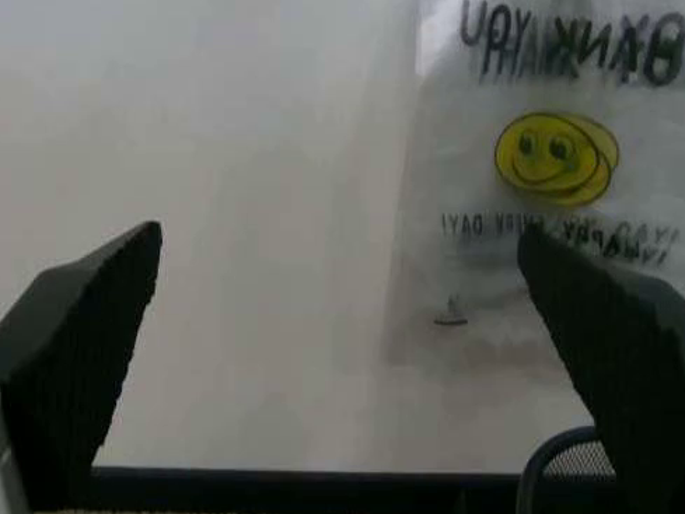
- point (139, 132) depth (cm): 45.7
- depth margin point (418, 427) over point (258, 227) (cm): 9.2
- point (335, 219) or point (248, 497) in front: point (335, 219)
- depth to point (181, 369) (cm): 53.4
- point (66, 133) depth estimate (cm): 44.9
